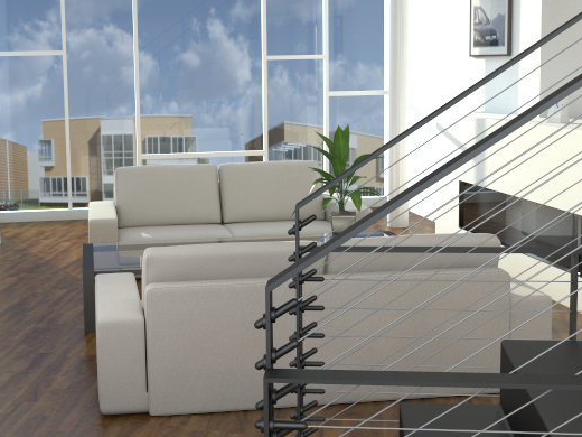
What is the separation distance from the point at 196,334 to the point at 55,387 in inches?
27.0

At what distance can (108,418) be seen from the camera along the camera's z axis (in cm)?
334

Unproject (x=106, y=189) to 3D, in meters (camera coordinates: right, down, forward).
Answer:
(-1.44, -0.22, 7.66)

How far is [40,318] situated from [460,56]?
3.49 metres

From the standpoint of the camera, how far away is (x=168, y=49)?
760 centimetres

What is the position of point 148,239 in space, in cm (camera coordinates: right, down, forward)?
(-79, 11, 545)

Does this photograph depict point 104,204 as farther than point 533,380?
Yes

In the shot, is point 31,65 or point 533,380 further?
point 31,65

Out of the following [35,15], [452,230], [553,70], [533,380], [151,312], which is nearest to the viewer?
[533,380]

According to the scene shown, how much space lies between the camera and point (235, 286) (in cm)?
334

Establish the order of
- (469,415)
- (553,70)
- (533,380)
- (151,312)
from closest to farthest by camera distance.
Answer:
1. (533,380)
2. (469,415)
3. (151,312)
4. (553,70)

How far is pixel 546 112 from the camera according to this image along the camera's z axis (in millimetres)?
5690

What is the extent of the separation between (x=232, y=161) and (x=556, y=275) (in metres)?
3.47

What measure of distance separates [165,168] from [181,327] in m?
2.80

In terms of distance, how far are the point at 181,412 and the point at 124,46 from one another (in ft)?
15.4

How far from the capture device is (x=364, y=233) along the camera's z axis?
523cm

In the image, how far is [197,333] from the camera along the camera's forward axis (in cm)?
334

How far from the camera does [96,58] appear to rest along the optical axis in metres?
7.49

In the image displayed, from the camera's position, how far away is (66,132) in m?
7.49

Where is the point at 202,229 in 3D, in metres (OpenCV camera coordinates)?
(-0.51, 0.06, 5.70)

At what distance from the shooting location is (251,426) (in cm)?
328

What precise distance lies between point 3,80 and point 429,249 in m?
5.55

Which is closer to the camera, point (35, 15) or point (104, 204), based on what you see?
point (104, 204)
